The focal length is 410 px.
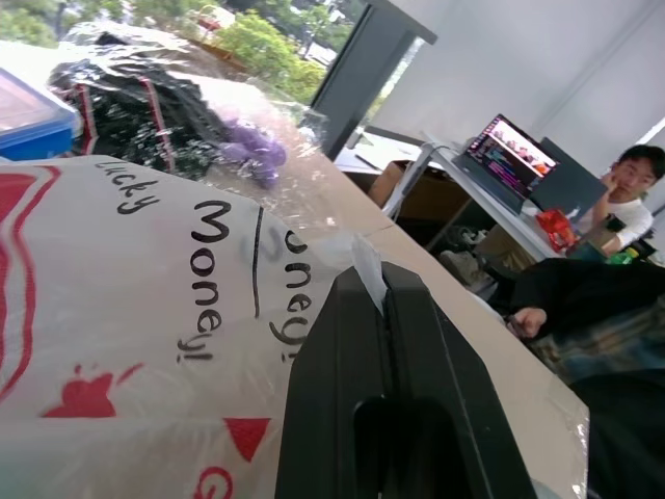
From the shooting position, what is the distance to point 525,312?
94.6 cm

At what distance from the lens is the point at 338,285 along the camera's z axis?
0.084 m

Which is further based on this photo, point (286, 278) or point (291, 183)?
point (291, 183)

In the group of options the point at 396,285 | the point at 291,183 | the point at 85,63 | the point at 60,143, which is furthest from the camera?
the point at 291,183

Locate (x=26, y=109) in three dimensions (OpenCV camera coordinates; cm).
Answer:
(-20.6, -9.6, 27.1)

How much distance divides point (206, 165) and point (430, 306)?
0.414 m

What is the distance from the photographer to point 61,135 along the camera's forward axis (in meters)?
0.289

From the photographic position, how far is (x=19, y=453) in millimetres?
105

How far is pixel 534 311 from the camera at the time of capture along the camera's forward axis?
0.949 meters

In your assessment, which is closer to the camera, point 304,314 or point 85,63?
point 304,314

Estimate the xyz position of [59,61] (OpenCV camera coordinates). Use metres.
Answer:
(-0.272, -0.189, 0.400)

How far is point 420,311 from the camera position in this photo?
2.96 inches

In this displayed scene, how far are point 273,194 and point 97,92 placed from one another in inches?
8.13

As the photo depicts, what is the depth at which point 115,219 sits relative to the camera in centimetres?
11.2

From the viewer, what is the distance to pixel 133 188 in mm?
117

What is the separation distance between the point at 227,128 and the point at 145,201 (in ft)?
1.281

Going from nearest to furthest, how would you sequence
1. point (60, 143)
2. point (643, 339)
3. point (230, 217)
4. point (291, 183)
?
point (230, 217)
point (60, 143)
point (291, 183)
point (643, 339)

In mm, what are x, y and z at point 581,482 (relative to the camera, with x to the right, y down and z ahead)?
(262, 245, 428)

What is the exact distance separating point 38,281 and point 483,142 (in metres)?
1.527

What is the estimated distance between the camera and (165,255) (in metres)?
0.108

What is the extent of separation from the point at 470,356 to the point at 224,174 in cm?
43.1
